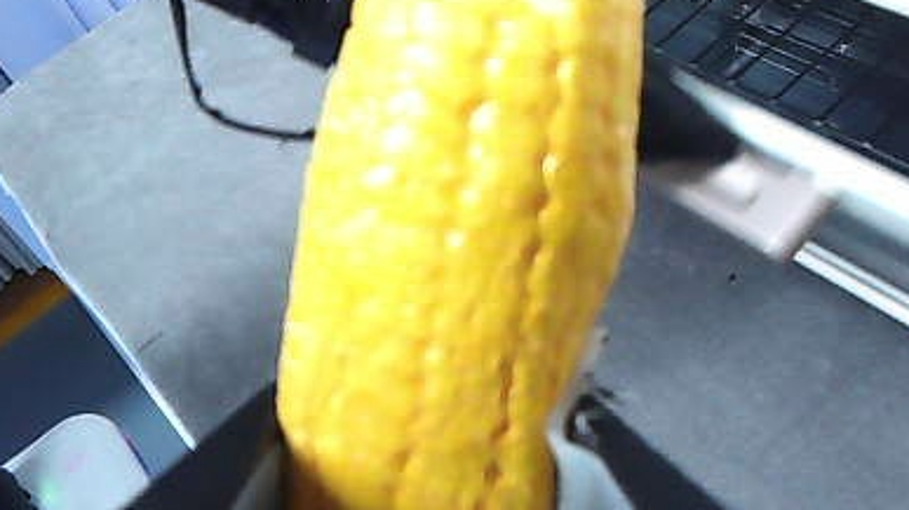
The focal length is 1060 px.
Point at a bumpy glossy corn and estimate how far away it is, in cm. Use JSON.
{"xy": [466, 236], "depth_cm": 10.6}
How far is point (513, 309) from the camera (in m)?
0.11
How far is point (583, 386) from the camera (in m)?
0.12
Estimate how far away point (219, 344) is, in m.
0.60
